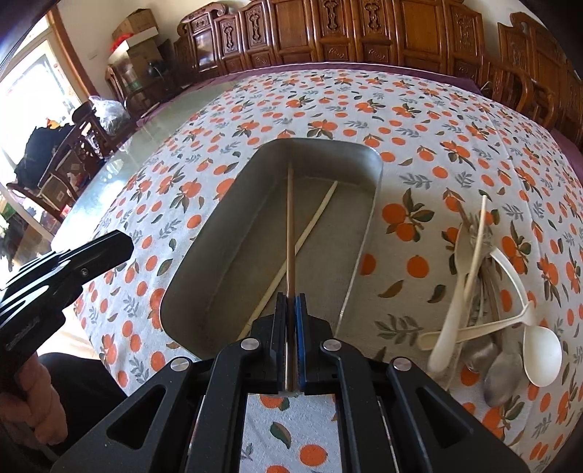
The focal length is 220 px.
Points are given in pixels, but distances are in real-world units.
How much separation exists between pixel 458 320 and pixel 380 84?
1.643 ft

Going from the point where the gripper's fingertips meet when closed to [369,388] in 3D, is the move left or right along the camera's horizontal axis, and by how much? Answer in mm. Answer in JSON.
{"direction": "right", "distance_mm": 22}

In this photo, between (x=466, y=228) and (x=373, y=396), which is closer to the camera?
(x=373, y=396)

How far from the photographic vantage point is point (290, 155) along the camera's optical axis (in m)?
0.226

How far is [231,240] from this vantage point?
0.206 metres

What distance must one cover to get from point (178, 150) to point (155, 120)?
1.397 feet

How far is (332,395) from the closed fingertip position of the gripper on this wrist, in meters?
0.078

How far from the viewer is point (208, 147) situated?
0.352 metres

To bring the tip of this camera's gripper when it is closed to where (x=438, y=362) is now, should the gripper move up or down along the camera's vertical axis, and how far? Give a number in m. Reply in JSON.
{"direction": "down", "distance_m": 0.034}

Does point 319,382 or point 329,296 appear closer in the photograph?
point 319,382

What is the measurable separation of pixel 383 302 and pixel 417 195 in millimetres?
124

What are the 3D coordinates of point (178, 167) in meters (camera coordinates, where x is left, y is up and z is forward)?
(0.196, 0.138, 0.343)

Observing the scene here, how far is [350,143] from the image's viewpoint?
0.186 meters

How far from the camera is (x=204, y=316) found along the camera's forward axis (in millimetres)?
183

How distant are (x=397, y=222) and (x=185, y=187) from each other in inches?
11.25

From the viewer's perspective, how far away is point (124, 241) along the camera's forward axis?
11.3 centimetres

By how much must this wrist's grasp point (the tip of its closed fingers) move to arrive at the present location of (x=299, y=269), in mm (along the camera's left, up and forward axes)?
(-7, 16, 64)

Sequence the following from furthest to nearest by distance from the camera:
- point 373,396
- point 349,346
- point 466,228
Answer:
1. point 466,228
2. point 349,346
3. point 373,396

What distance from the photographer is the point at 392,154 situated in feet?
0.809

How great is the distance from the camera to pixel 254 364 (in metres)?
0.071

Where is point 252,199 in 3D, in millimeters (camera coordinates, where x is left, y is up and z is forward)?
(38, 46, 221)

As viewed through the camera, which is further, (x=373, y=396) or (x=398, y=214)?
(x=398, y=214)

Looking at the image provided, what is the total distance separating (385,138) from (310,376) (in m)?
0.305

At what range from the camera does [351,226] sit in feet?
0.667

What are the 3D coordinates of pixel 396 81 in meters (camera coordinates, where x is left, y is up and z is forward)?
(-0.254, 0.391, 0.383)

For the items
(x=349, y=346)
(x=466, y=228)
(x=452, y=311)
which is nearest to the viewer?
(x=349, y=346)

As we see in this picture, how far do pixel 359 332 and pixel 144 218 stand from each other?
32.5 cm
